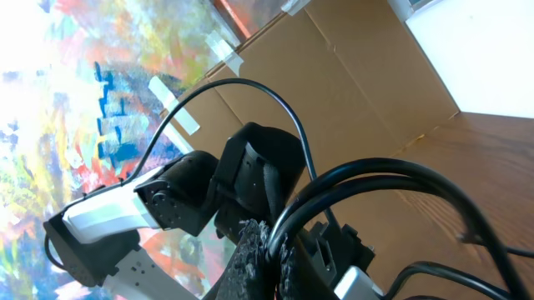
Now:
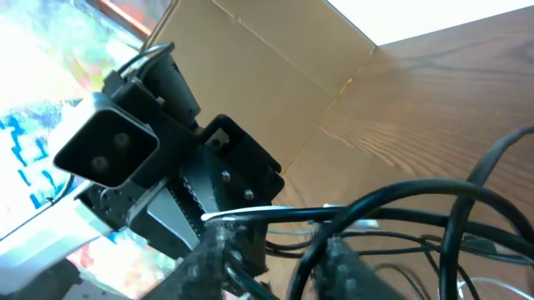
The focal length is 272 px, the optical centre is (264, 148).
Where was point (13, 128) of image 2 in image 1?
[107, 83]
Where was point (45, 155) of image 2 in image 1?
[123, 114]
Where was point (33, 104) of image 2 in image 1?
[130, 67]
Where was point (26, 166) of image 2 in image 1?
[104, 117]
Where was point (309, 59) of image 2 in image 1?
[388, 104]
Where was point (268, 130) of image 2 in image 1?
[324, 157]
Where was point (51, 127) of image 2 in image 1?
[136, 92]
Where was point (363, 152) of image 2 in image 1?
[421, 215]
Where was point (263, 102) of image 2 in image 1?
[329, 130]
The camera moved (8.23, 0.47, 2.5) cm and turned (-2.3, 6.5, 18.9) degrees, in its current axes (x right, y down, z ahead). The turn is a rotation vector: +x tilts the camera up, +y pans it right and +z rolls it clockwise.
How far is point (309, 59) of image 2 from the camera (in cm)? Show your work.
Match in image 1: (388, 104)
Lens distortion: small
Without the rotation = (388, 104) rotated by (2.3, -6.5, -18.9) degrees = (332, 63)
Disparity in x = 332 − 309 = 23 px
Pixels from centre = 332 − 264 = 68 px
Depth = (focal length × move right − pixels from centre × move ahead) ÷ disparity = (272 × 8.23 − 68 × 2.5) ÷ 23 = (2238.56 − 170) ÷ 23 = 2068.56 ÷ 23 = 89.9 cm
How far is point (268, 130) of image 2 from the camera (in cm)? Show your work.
Match in image 1: (324, 157)
Lens distortion: small
Without the rotation = (324, 157) rotated by (2.3, -6.5, -18.9) degrees = (291, 132)
Disparity in x = 291 − 268 = 23 px
Pixels from centre = 291 − 264 = 27 px
Depth = (focal length × move right − pixels from centre × move ahead) ÷ disparity = (272 × 8.23 − 27 × 2.5) ÷ 23 = (2238.56 − 67.5) ÷ 23 = 2171.06 ÷ 23 = 94.4 cm
